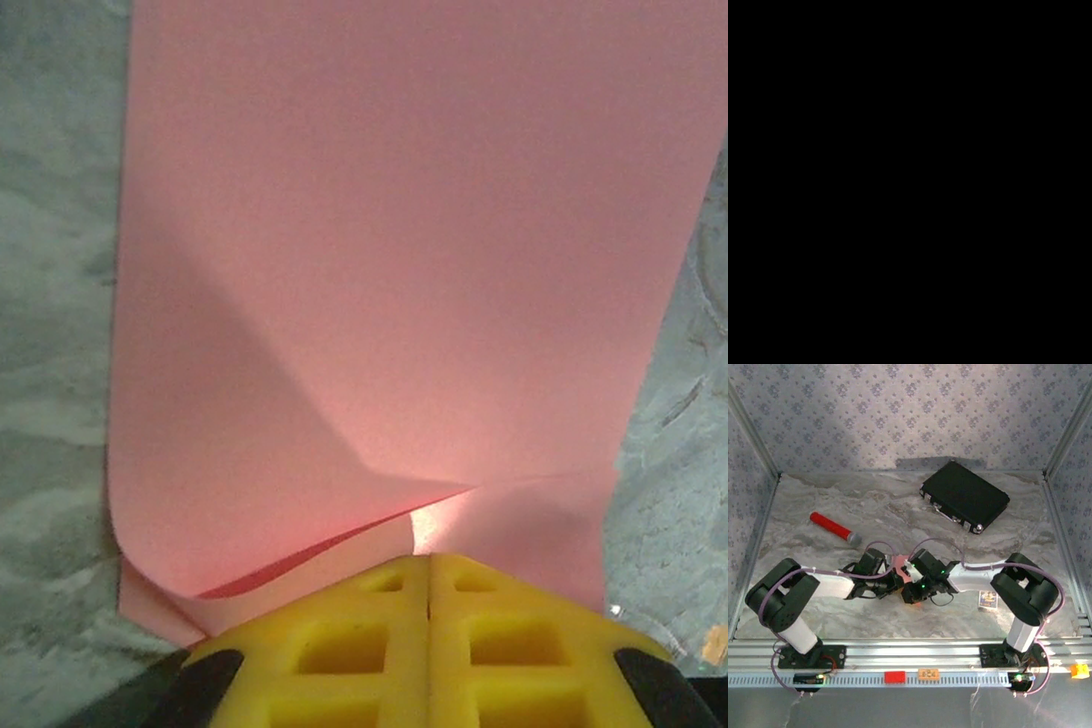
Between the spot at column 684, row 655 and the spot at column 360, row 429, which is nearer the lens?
spot at column 360, row 429
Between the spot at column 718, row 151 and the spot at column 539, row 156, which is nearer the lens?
spot at column 539, row 156
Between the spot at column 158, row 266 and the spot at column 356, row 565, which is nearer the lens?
spot at column 158, row 266
